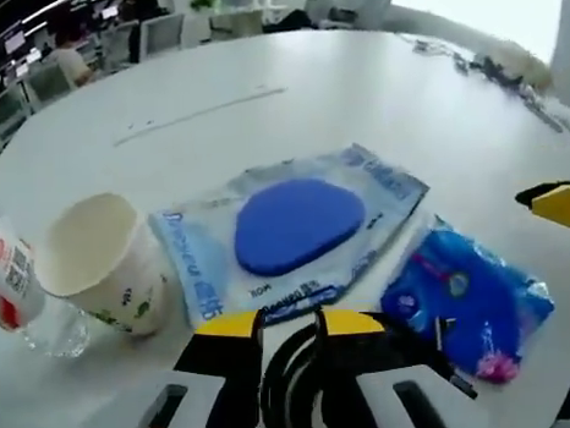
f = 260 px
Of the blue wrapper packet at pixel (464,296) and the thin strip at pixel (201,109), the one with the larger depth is the thin strip.
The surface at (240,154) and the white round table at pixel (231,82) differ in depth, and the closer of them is the surface at (240,154).
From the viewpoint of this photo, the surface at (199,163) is 10.9 in away.
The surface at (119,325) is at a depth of 4.9 in.
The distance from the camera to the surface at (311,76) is 18.3 in.
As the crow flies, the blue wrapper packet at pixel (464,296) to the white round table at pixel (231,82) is 19.6 in.
